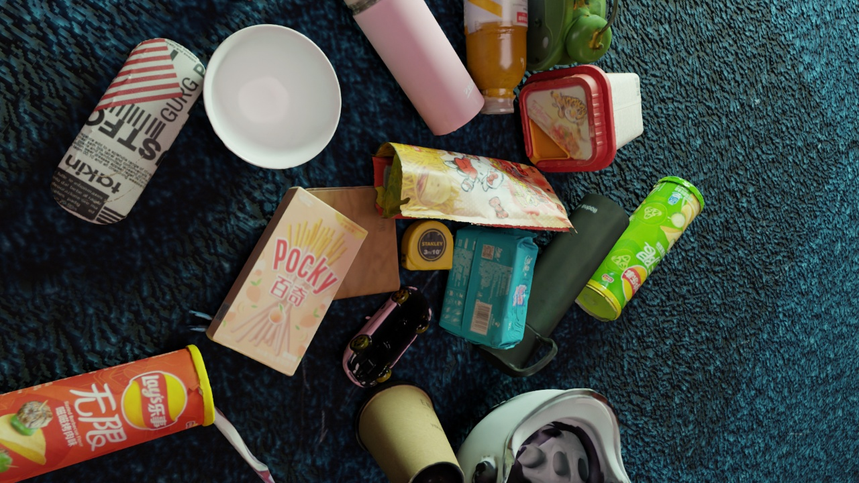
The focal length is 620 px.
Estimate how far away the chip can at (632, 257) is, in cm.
82.1
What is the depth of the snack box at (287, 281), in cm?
57.3
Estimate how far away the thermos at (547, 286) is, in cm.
74.4
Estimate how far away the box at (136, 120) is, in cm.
49.9
